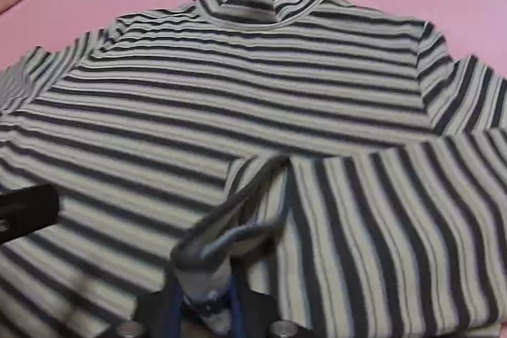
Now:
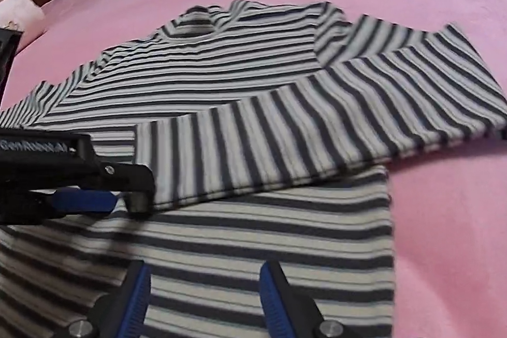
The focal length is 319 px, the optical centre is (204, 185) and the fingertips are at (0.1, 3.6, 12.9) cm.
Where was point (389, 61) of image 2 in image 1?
out of view
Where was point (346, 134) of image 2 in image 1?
[475, 268]
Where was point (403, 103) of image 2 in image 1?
out of view
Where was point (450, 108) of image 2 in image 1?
out of view
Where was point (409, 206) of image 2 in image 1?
out of view
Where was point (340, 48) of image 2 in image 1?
[452, 103]
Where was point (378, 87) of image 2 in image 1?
out of view
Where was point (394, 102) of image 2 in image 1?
out of view
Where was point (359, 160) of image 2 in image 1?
[485, 316]
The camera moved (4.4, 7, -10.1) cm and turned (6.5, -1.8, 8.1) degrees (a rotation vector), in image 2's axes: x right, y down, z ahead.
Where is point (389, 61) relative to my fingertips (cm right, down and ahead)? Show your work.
Match in image 1: out of view, so can't triangulate
Estimated depth: about 24.0 cm
Right of the camera: about 16.9 cm
Down from the camera: about -11.3 cm
Offset = (right, down, depth) - fingertips = (16.9, -11.3, 24.0) - (0.1, 3.6, 12.9) = (16.8, -14.9, 11.1) cm
Would the fingertips close on that exact spot? no
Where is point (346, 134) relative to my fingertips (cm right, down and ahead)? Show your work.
Match in image 1: (475, 268)
Lens distortion: too large to triangulate
Estimated depth: about 20.5 cm
Right of the camera: about 9.9 cm
Down from the camera: about -3.6 cm
Offset = (right, down, depth) - fingertips = (9.9, -3.6, 20.5) - (0.1, 3.6, 12.9) = (9.8, -7.2, 7.6) cm
Would the fingertips close on that exact spot? no
